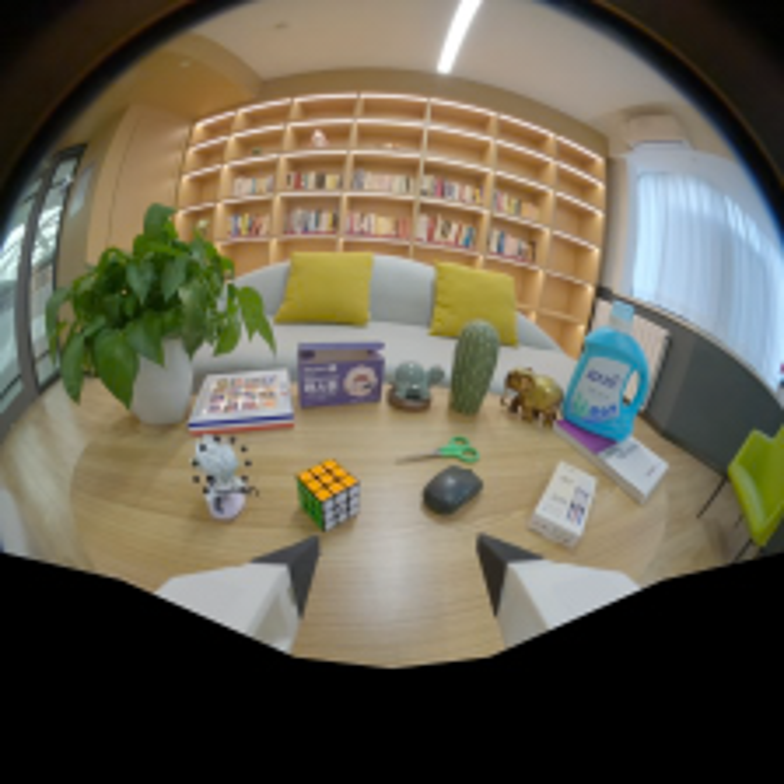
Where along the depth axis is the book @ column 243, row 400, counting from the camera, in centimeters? 50.6 centimeters, roughly.
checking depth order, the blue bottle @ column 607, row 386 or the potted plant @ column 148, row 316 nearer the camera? The potted plant is the nearer one.
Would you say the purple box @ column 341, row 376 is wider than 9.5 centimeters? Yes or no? Yes.
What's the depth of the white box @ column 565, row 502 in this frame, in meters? The depth is 0.350 meters.
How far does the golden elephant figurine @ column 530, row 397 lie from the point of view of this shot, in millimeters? 570 millimeters, roughly.
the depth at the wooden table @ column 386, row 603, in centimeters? It's 24.6 centimeters away.
